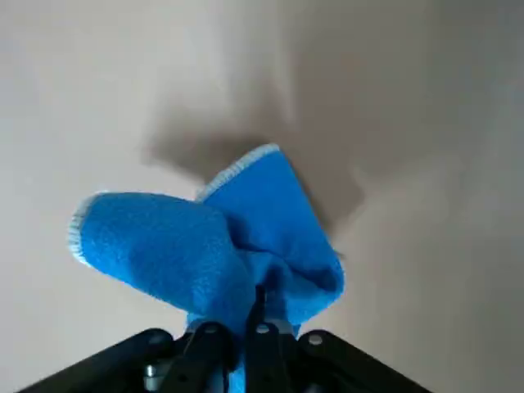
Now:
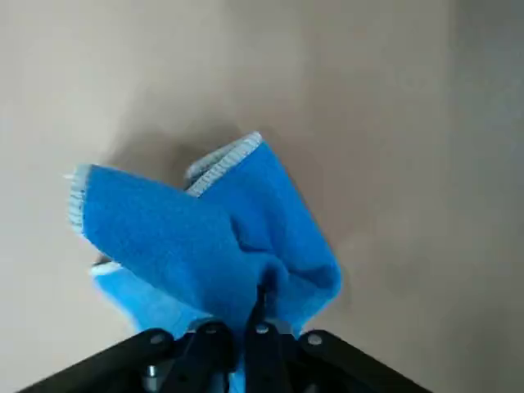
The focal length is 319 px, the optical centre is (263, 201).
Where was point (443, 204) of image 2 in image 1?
[432, 140]
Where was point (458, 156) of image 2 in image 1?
[451, 87]
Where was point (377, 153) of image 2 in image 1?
[362, 83]
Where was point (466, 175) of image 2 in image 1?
[458, 109]
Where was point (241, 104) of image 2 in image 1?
[221, 28]
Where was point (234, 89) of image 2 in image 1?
[212, 11]
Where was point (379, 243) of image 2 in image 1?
[363, 180]
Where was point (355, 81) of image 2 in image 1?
out of view
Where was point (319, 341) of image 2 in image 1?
on the gripper
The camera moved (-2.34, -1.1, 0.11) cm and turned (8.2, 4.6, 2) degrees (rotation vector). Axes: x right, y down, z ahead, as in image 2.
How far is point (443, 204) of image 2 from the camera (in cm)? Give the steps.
In image 1: (432, 140)
Lens distortion: small
With the camera's turn undone = (432, 140) rotated by (-8.2, -4.6, -2) degrees = (397, 183)
Disparity in x = 397 - 443 = -46 px
Pixels from centre = 397 - 263 = 134 px
Depth = (focal length × move right - pixels from centre × move ahead) / disparity = (319 × (-2.34) - 134 × 0.11) / (-46) = (-746.46 - 14.74) / (-46) = -761.2 / (-46) = 16.5 cm
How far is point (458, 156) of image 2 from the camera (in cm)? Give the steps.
In image 1: (451, 87)
Lens distortion: small
With the camera's turn undone = (451, 87) rotated by (-8.2, -4.6, -2) degrees = (409, 134)
Disparity in x = 409 - 458 = -49 px
Pixels from centre = 409 - 263 = 146 px
Depth = (focal length × move right - pixels from centre × move ahead) / disparity = (319 × (-2.34) - 146 × 0.11) / (-49) = (-746.46 - 16.06) / (-49) = -762.52 / (-49) = 15.6 cm
